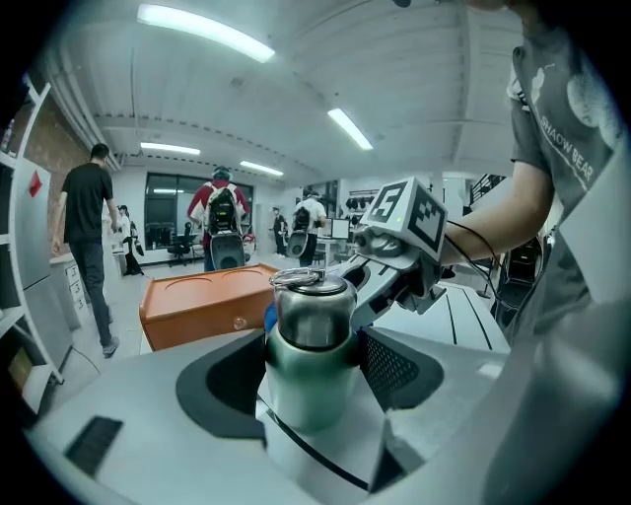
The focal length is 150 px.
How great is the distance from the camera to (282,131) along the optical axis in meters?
2.428

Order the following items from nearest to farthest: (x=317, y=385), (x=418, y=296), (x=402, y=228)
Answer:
(x=317, y=385) → (x=402, y=228) → (x=418, y=296)

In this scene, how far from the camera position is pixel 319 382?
0.067 metres

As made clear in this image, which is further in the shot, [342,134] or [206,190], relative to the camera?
[342,134]

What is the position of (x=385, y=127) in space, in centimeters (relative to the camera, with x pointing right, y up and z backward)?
(125.8, 226.2, -204.6)

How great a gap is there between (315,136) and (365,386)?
354.8 cm

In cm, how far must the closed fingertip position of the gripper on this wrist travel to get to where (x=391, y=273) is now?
7.8

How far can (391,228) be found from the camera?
0.127 m

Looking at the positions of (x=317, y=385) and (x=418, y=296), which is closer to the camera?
(x=317, y=385)

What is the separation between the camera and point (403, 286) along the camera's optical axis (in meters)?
0.147

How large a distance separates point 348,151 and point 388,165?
1269 mm

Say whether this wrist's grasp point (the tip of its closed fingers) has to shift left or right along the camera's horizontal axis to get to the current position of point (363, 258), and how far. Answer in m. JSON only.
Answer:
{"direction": "right", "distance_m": 0.056}

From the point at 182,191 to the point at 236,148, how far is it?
2084 millimetres

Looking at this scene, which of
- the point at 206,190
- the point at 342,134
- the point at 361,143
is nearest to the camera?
the point at 206,190

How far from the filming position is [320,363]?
6.8 centimetres

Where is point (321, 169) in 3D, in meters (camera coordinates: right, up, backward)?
(0.226, 2.613, -4.218)

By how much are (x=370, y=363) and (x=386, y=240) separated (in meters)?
0.120

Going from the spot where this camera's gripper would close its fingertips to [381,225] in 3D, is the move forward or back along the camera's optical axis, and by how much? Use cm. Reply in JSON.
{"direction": "forward", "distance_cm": 3.7}

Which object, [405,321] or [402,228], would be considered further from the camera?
[405,321]

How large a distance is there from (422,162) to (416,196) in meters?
4.434

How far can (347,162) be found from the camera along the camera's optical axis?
3.633 m

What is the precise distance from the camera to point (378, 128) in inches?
82.99

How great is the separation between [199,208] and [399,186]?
1580 mm

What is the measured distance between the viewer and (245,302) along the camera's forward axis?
8.21 inches

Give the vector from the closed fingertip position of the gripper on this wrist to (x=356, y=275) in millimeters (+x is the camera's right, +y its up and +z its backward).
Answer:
(47, 25, -80)

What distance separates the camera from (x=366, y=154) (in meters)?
3.099

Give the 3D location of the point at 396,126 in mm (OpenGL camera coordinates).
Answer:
(1440, 2235, -1942)
